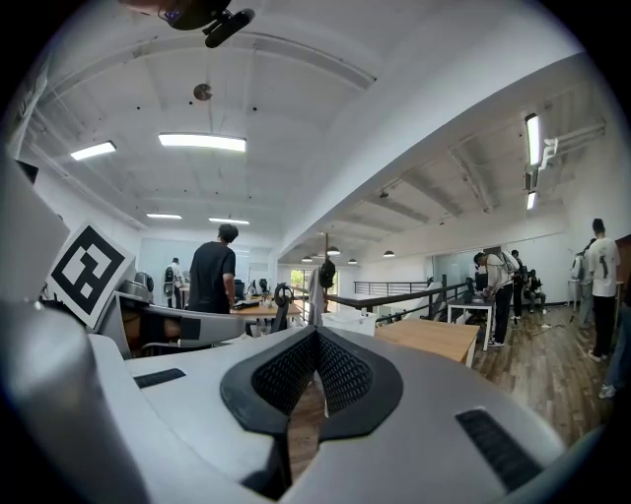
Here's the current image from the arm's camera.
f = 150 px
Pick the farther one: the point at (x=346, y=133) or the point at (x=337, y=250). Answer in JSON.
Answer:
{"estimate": "point at (x=337, y=250)"}
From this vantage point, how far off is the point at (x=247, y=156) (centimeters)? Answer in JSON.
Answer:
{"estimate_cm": 248}
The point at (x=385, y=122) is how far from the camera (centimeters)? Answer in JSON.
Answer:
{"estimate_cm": 97}
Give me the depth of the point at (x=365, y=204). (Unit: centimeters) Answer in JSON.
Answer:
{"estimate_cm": 434}
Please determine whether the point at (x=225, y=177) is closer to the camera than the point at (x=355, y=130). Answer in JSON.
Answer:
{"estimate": false}
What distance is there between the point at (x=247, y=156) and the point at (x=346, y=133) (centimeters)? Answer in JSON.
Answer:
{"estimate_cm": 204}
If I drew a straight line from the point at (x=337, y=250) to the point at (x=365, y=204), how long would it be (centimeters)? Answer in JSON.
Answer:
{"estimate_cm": 176}
